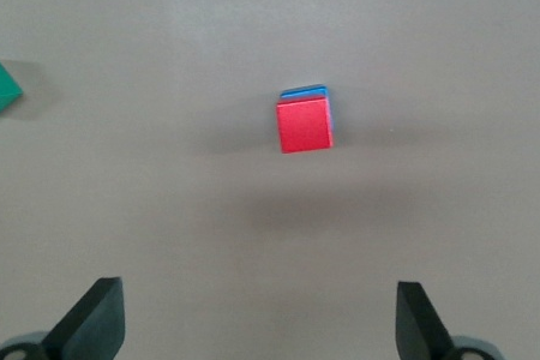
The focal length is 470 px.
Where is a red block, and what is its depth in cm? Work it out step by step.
Location: (304, 117)
Edge pixels: (301, 98), (307, 150)
Size in pixels = √((307 − 301)² + (150 − 98)²) = 52 px
True size ≈ 5.1 cm
Distance from the camera = focal length × true size ÷ size in pixels = 470 × 5.1 ÷ 52 = 46.1 cm
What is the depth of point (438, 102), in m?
0.54
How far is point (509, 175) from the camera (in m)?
0.55
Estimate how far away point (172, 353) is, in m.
0.59
